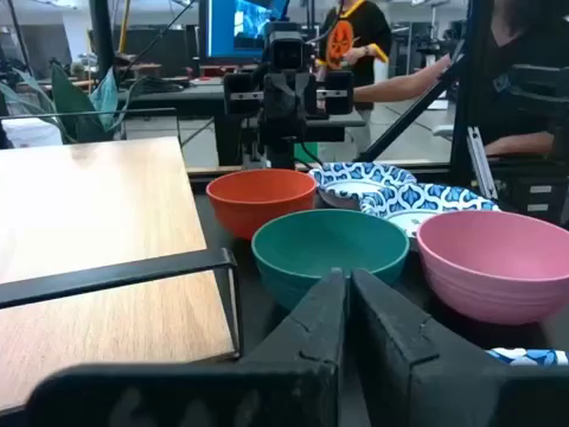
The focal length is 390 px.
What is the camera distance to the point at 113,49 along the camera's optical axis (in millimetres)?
1173

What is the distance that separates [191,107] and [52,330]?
1075mm

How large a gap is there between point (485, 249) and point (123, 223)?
0.361m

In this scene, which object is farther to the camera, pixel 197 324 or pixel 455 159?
pixel 455 159

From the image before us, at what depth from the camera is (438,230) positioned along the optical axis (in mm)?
398

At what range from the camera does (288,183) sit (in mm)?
564

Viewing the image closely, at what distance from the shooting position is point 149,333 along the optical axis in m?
0.135

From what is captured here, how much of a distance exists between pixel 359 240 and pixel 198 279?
0.281 metres

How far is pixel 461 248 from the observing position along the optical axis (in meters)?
0.406

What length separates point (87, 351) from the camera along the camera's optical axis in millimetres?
129

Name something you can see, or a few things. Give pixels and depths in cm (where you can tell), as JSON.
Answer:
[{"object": "green bowl", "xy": [328, 248], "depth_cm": 43.1}, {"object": "person", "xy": [523, 59]}]

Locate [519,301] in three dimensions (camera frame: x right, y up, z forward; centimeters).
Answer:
(18.8, -7.1, 29.1)

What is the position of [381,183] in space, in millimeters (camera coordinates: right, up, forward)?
(179, 55, 697)

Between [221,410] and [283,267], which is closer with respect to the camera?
[221,410]

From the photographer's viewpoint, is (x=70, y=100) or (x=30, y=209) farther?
(x=70, y=100)

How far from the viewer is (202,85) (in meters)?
1.294

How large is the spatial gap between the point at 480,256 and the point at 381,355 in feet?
1.262

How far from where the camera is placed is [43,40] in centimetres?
453.0
